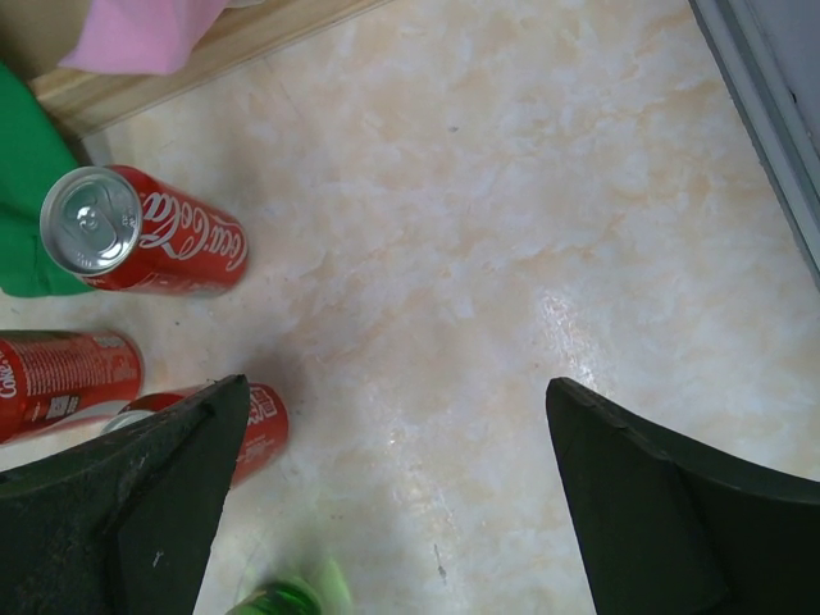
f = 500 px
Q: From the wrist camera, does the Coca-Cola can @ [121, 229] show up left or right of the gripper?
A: left
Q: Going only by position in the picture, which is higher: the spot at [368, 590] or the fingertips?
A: the fingertips
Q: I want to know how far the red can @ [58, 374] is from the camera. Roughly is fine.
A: ~28cm
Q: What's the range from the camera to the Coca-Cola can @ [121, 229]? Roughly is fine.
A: ~24cm
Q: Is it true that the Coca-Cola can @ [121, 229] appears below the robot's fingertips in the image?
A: no
